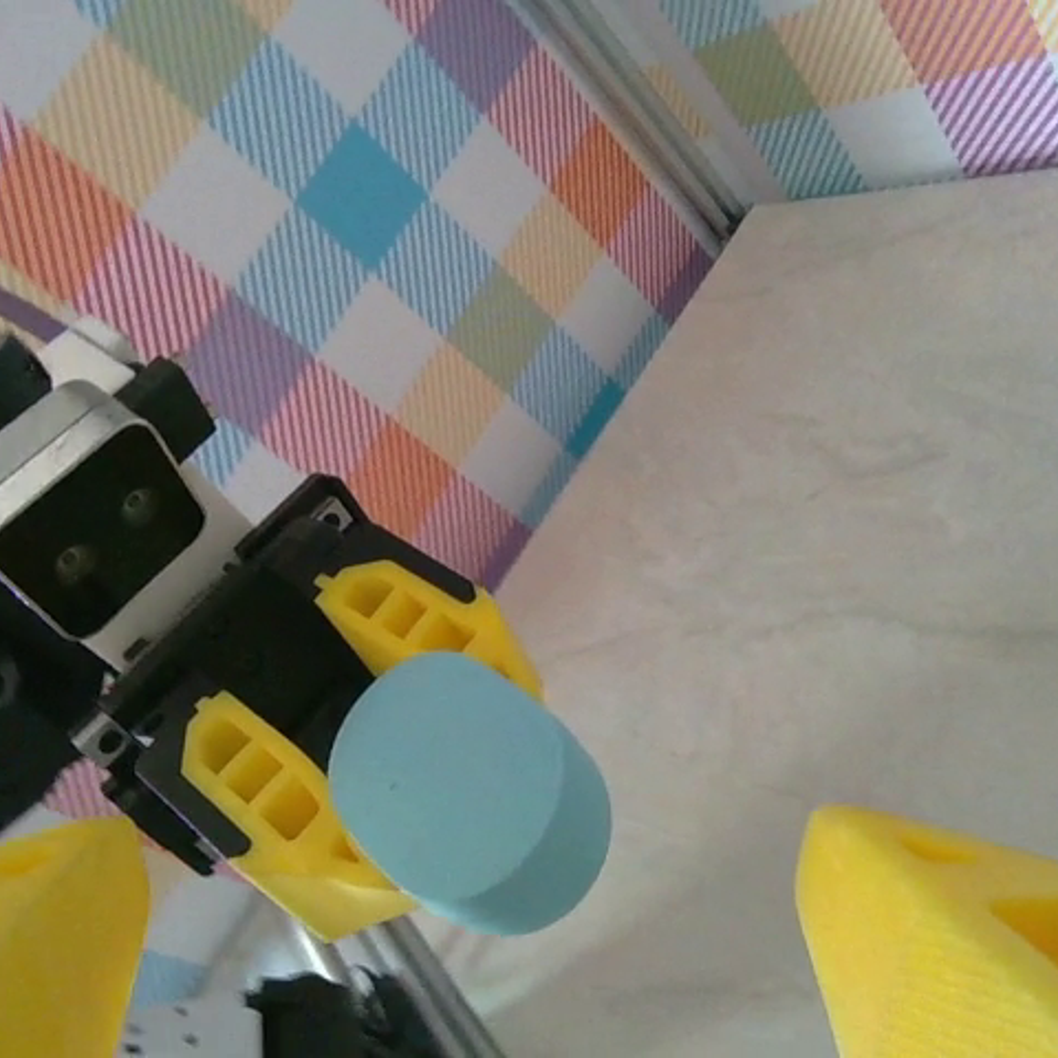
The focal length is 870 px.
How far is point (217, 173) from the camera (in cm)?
66.9
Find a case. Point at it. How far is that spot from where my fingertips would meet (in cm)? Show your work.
Where the fingertips would meet: pixel (468, 858), depth ≈ 9.3 cm
Case: pixel (466, 803), depth ≈ 14.4 cm
Ahead = object depth - fingertip depth = 14.4 - 9.3 = 5.1 cm
Right of the fingertips ≈ 0.0 cm
Down from the fingertips ≈ 1.0 cm
Total distance = √(ahead² + right² + down²) = √(5.1² + 0.0² + 1.0²) = 5.2 cm
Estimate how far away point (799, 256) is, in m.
0.751
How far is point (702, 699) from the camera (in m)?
0.573
